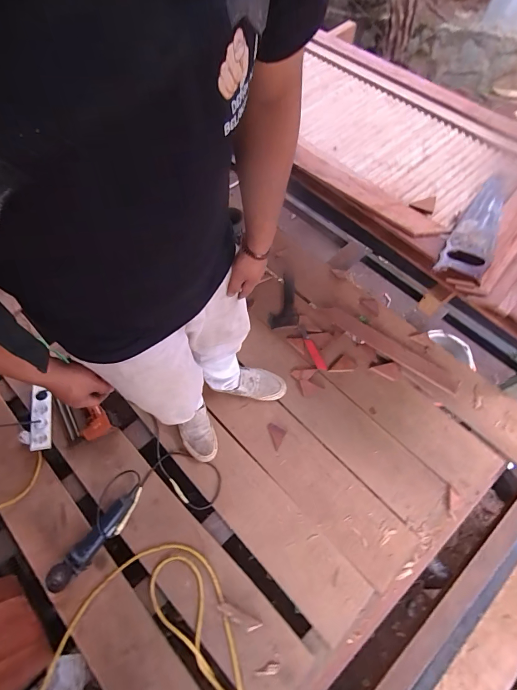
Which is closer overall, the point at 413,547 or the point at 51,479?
the point at 413,547

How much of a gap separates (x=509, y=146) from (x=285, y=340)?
88.3cm

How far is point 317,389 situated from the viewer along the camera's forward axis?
1.203 meters

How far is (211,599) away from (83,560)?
0.384 metres

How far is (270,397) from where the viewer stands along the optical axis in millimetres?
1173

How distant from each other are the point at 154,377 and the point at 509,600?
136.8 cm

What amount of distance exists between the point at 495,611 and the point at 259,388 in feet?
3.419

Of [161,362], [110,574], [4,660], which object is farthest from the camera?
[110,574]

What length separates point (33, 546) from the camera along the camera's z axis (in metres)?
1.004

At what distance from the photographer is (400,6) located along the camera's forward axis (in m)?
1.829

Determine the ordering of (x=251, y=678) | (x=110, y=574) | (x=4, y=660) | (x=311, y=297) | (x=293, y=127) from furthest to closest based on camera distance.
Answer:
(x=311, y=297)
(x=110, y=574)
(x=251, y=678)
(x=4, y=660)
(x=293, y=127)

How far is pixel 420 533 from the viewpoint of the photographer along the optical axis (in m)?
1.010

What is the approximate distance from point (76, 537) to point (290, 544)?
0.657 metres

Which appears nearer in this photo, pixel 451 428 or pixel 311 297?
pixel 451 428

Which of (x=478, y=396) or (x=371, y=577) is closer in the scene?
(x=371, y=577)

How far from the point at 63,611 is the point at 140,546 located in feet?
0.819

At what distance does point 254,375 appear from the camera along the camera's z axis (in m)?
1.200

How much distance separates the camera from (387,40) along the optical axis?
203.9cm

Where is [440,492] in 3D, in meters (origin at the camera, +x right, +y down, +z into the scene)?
(0.559, 0.451, 1.027)

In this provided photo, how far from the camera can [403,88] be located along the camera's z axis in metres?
1.034

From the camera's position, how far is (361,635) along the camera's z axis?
96.9 centimetres

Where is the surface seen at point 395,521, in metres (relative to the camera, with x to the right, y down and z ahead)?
(0.414, 0.532, 1.008)

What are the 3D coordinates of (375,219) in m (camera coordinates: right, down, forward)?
(0.308, -0.329, 0.880)
